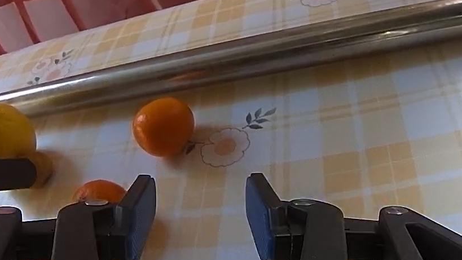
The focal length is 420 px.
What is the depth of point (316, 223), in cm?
8.5
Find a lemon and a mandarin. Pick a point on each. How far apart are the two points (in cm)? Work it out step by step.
Lemon: pixel (0, 132), depth: about 28.0 cm
Mandarin: pixel (164, 126), depth: about 25.4 cm
Gap in the image plane: about 12.2 cm
Depth gap = 28.0 - 25.4 = 2.6 cm
Distance = sqrt(gap in the image plane^2 + depth gap^2) = sqrt(12.2^2 + 2.6^2) = 12.5 cm
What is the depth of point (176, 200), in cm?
24.1
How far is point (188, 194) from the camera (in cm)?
24.2
